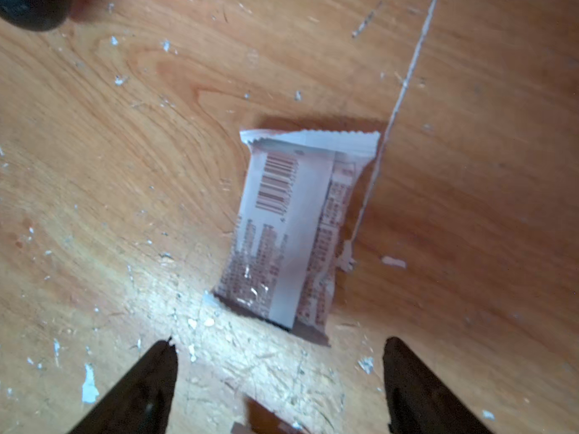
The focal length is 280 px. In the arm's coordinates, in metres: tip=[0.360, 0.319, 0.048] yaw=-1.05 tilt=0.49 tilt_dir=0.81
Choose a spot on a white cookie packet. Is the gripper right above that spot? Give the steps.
White cookie packet: pixel (297, 232)
Going straight down, the gripper lands at: (289, 316)
Error right in the picture: about 0.004 m
Error up in the picture: about 0.037 m
Picture right, in the arm's axes = (cos(yaw), sin(yaw)) = (cos(-1.05), sin(-1.05)) = (0.498, -0.867)
Picture up, in the arm's axes = (-sin(yaw), cos(yaw)) = (0.867, 0.498)
Move = error right * picture right + error up * picture up = 0.004 * (0.498, -0.867) + 0.037 * (0.867, 0.498) = (0.034, 0.015) m
Goal = tip + move = (0.360, 0.319) + (0.034, 0.015) = (0.394, 0.334) m
Distance to move = sqrt(0.034^2 + 0.015^2) = 0.037 m
Lined up (within 0.02 m)? 0.037 >= 0.02, so no
